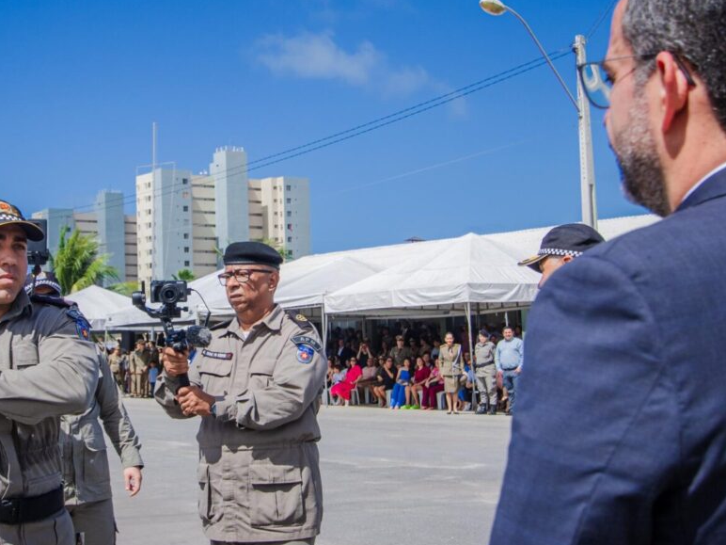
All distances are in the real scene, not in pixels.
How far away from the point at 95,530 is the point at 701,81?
15.2ft

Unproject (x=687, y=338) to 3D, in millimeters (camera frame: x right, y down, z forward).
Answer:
(392, 80, 1182)

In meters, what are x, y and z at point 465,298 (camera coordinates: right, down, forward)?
(2.04, 0.53, 19.25)

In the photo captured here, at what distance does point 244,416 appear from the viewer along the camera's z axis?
174 inches

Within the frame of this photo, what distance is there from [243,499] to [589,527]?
3.42 m

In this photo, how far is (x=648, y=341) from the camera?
1.19 metres

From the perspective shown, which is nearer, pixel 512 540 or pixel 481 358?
pixel 512 540

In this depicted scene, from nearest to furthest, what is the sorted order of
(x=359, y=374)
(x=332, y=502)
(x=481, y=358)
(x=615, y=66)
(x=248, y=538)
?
(x=615, y=66) → (x=248, y=538) → (x=332, y=502) → (x=481, y=358) → (x=359, y=374)

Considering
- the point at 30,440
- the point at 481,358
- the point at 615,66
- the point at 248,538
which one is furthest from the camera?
the point at 481,358

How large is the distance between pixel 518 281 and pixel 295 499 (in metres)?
15.8

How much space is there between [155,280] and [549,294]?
3490 mm

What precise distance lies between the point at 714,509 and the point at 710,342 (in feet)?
0.67

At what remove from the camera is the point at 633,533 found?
1.19m

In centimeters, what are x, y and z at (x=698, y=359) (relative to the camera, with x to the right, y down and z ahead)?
(40, 10, 117)

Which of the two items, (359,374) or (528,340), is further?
(359,374)

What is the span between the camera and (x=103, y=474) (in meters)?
5.29

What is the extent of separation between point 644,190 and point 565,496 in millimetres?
528

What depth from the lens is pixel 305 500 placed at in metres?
4.48

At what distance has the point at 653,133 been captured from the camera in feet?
4.72

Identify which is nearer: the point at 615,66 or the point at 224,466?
the point at 615,66

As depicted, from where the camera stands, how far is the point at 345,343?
90.5ft

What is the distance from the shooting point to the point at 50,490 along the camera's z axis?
11.7 feet

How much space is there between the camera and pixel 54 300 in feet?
13.0
